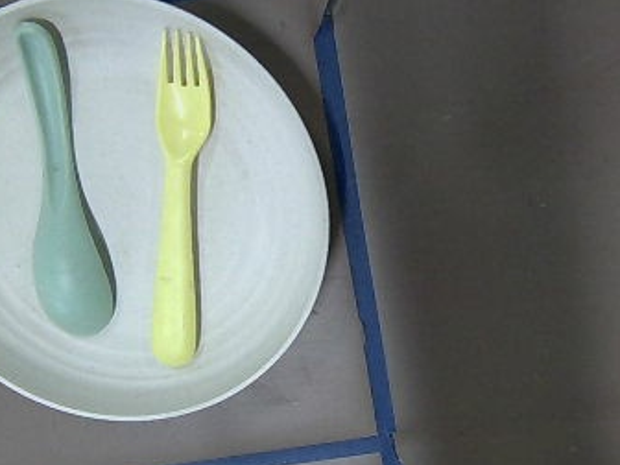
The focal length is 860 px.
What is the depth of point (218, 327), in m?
0.440
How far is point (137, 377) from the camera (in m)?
0.449
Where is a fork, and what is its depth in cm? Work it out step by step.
Position in the image: (187, 82)
Edges: (179, 366), (187, 32)
Span in pixels = sqrt((187 - 179)**2 + (366 - 32)**2) = 334 px
Actual span ~ 16.3 cm
Depth = focal length * actual span / span in pixels = 860 * 16.3 / 334 = 42.0 cm
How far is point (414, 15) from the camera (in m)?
0.398
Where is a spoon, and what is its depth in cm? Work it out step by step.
Position in the image: (71, 266)
Edges: (36, 21), (81, 335)
Span in pixels = sqrt((81 - 36)**2 + (335 - 21)**2) = 317 px
Actual span ~ 15.1 cm
Depth = focal length * actual span / span in pixels = 860 * 15.1 / 317 = 41.0 cm
